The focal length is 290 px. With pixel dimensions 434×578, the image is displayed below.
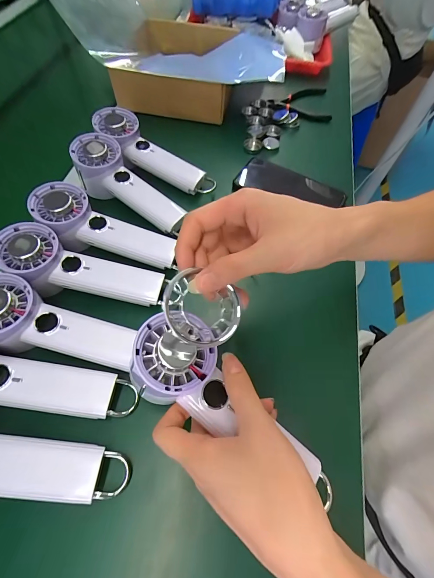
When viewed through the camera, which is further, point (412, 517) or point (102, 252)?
point (102, 252)

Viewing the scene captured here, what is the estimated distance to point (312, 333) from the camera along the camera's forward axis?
0.356 meters

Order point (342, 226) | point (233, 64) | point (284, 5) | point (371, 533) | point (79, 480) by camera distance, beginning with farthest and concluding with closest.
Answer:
1. point (284, 5)
2. point (233, 64)
3. point (371, 533)
4. point (79, 480)
5. point (342, 226)

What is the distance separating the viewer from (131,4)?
531 mm

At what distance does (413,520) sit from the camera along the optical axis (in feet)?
0.774

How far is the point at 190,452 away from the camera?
18.8 cm

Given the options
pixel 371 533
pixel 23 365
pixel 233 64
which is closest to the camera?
pixel 23 365

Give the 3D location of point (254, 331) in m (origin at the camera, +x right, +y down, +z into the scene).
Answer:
(0.047, 0.053, 0.357)

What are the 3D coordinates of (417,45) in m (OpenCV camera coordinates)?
(0.713, -0.865, 1.024)

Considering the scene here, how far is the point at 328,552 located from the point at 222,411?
0.099m

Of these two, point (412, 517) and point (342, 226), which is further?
point (412, 517)

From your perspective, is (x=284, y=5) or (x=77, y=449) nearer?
(x=77, y=449)

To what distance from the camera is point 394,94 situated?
1148mm

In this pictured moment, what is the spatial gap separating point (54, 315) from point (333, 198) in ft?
1.331

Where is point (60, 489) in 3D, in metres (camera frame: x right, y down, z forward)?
(-0.124, 0.159, 0.229)

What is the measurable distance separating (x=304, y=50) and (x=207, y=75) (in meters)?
0.224

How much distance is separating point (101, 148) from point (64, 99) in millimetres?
749

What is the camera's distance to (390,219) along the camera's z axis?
24.3 centimetres

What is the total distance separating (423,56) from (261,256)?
1.398 meters

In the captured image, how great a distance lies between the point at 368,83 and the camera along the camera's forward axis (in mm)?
1066

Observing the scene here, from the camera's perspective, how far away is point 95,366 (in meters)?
0.284

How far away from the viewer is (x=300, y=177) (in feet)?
1.441

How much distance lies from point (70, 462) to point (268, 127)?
554mm
